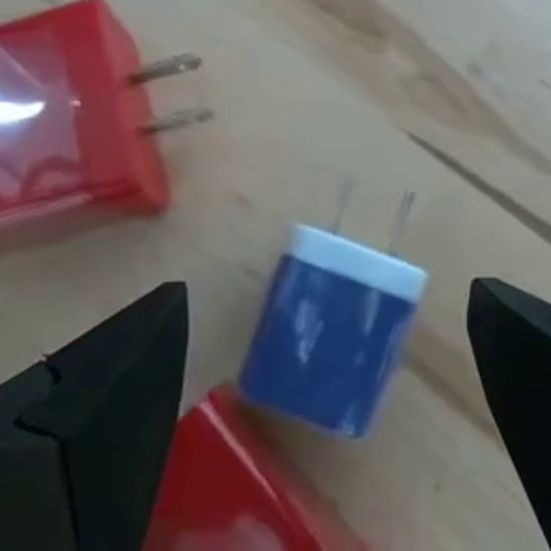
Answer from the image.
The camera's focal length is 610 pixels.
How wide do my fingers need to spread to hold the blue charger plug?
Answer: 1.2 in
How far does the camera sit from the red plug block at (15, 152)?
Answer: 5.1 in
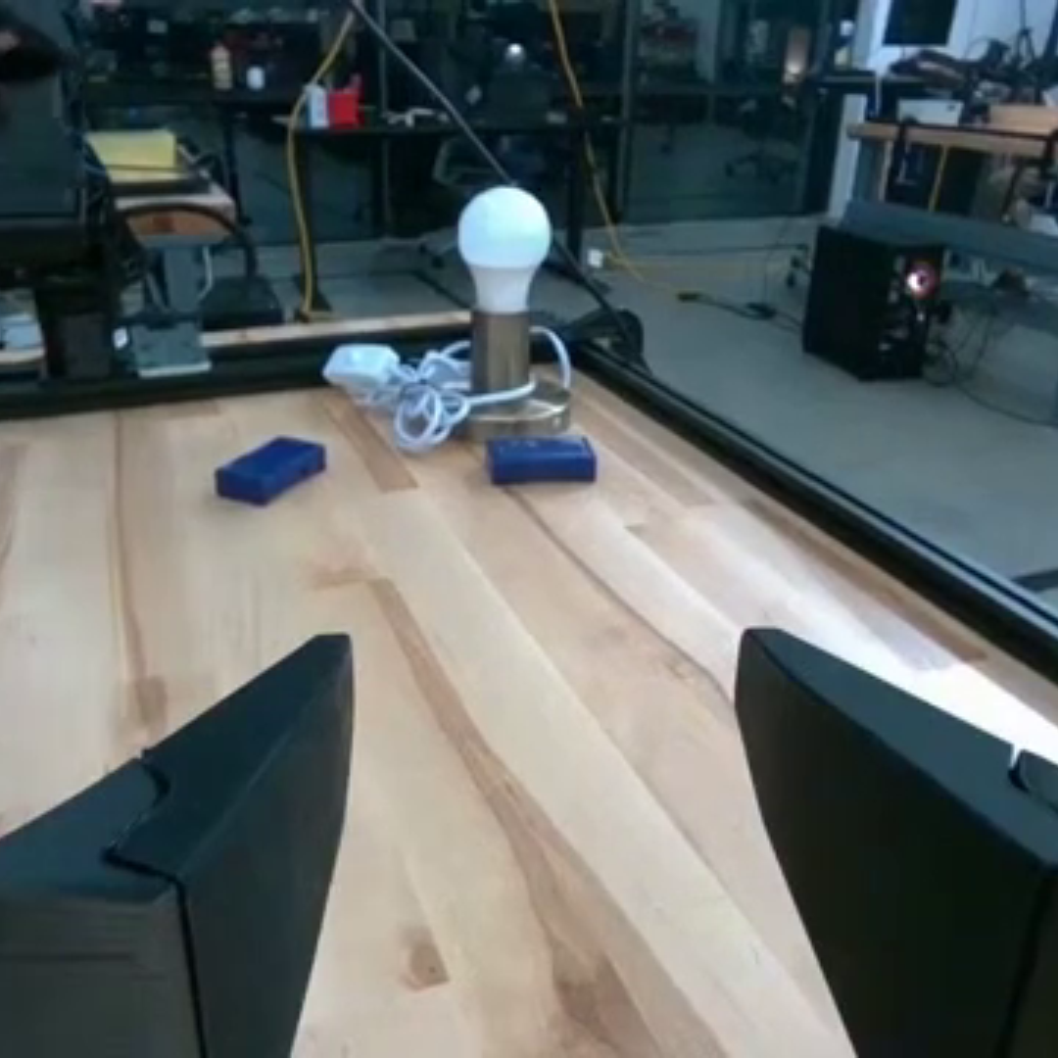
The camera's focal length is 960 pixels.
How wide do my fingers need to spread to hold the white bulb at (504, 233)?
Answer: 2.2 in
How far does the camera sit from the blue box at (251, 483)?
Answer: 21.1 in
